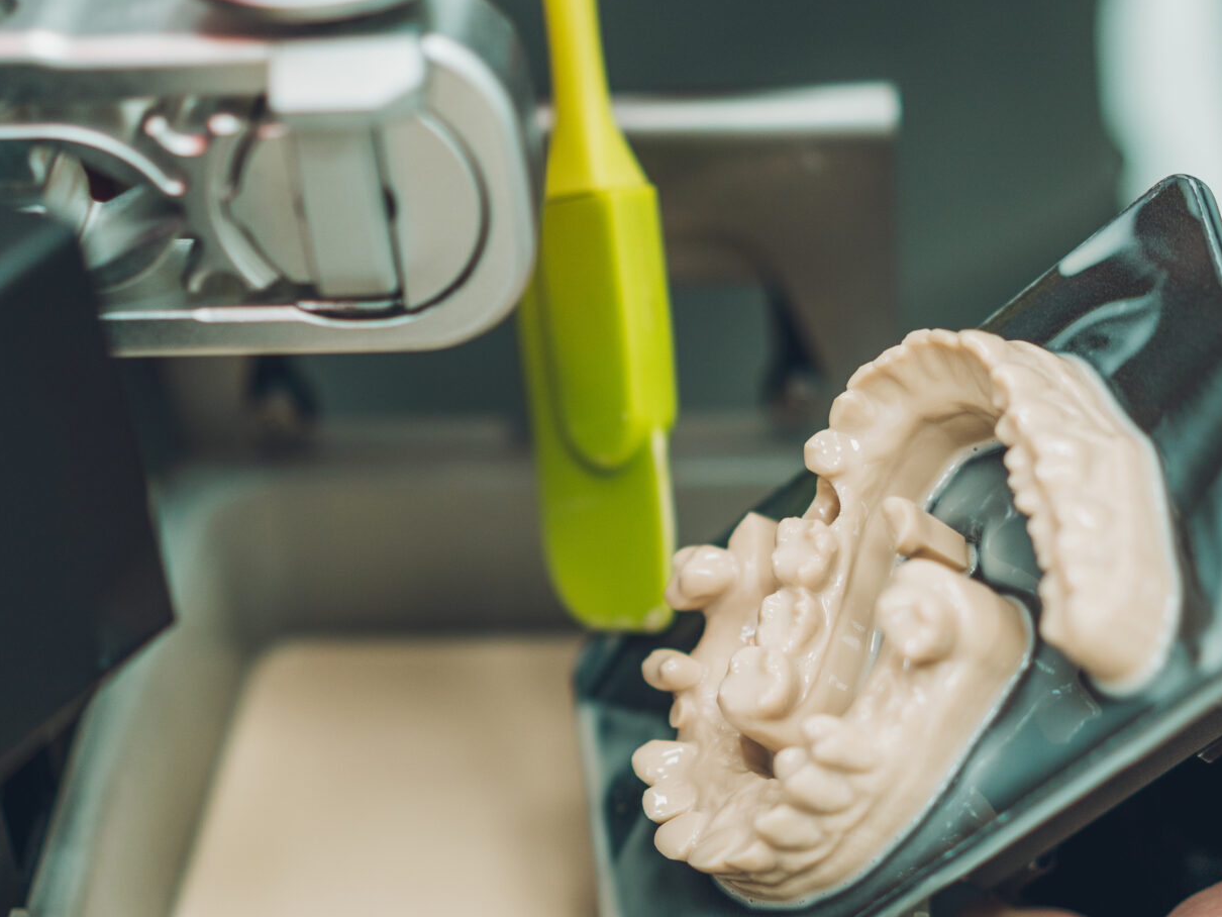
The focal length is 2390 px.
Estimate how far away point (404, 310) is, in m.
0.441
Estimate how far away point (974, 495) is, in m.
0.437
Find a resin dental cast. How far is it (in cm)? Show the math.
Pixel: (896, 611)
Opposite edges: (674, 857), (1106, 389)
Size in pixels = sqrt((1106 - 674)**2 + (857 - 389)**2) = 637 px
Actual size ~ 11.1 cm
Depth = focal length * actual size / size in pixels = 2390 * 11.1 / 637 = 41.6 cm
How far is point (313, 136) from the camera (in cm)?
41.6
